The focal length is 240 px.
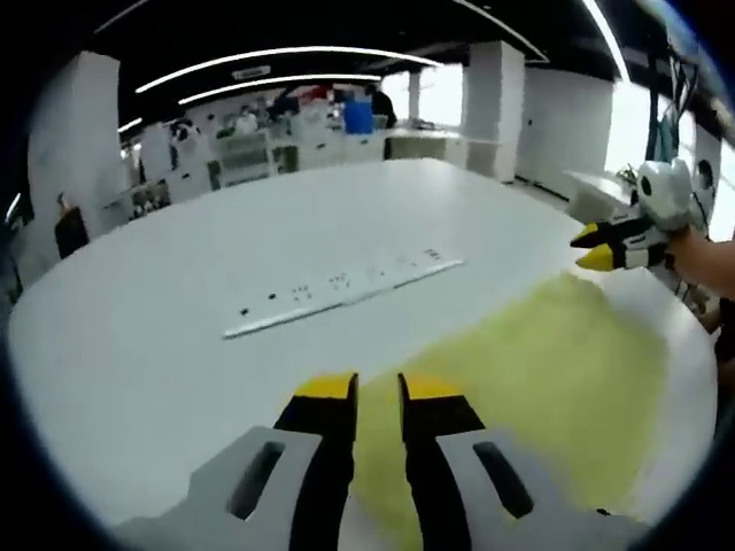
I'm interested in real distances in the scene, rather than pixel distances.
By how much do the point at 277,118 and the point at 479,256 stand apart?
6.067 m

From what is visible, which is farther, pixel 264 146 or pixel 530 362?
pixel 264 146

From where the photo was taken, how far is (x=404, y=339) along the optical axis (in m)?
0.198

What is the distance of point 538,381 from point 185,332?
32.4 centimetres

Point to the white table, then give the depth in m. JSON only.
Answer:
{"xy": [207, 299], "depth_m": 0.224}

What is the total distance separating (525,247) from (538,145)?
474.0cm

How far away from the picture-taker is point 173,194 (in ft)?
4.475

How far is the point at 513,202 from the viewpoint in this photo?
510 mm

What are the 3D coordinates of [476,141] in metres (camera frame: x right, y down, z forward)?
(1.336, -1.737, 2.787)

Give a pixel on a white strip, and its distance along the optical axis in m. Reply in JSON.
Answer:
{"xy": [345, 285], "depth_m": 0.253}

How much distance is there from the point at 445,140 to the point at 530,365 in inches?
112.06

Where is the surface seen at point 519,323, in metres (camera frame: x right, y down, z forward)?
(0.139, 0.052, 0.205)

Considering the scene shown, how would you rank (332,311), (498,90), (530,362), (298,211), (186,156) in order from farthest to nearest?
1. (498,90)
2. (186,156)
3. (298,211)
4. (332,311)
5. (530,362)

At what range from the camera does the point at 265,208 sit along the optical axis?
436mm

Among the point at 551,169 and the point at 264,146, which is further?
the point at 551,169

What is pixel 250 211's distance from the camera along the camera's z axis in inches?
16.80

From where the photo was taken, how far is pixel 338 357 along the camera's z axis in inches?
7.15

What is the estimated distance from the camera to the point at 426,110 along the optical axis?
483.6 cm

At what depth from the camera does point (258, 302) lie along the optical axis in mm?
226
